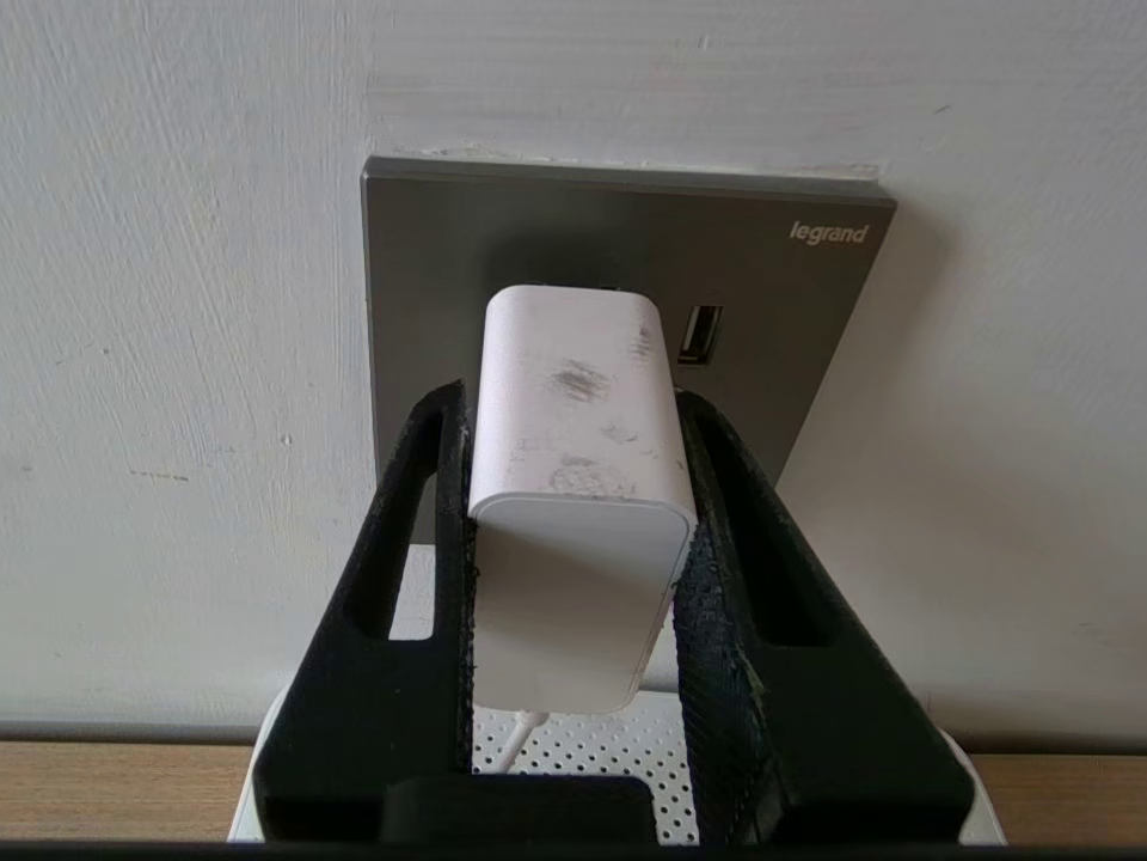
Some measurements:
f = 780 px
Confirm or deny: the adapter at (x=572, y=417) is wider than 4 centimeters. (Y/N) N
Looking at this photo, is the wall socket at (x=747, y=275) or the adapter at (x=572, y=417) farther from where the picture was taken? the wall socket
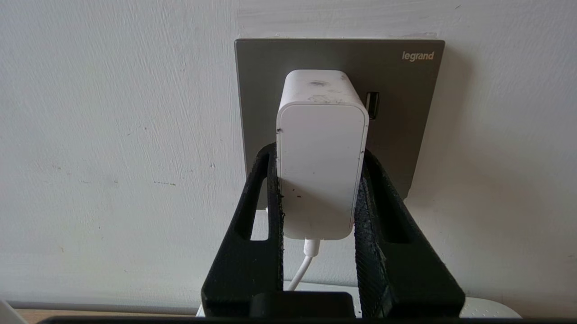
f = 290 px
Confirm or deny: the white adapter at (x=321, y=153) is wider than 6.6 centimeters. (Y/N) N
Looking at this photo, is the dark grey wall socket at (x=405, y=112) or the white adapter at (x=321, y=153) farther from where the picture was taken? the dark grey wall socket
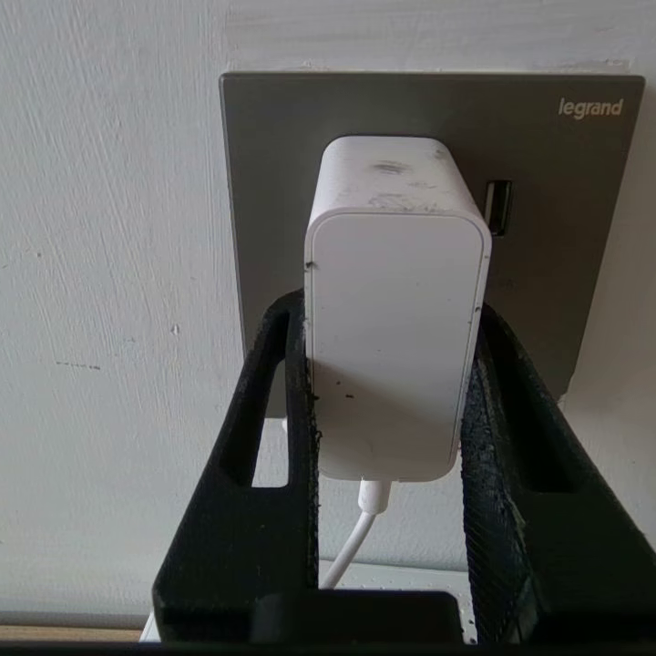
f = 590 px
Looking at this photo, is the dark grey wall socket at (x=567, y=183) or the white adapter at (x=395, y=311) farther from where the picture was taken? the dark grey wall socket
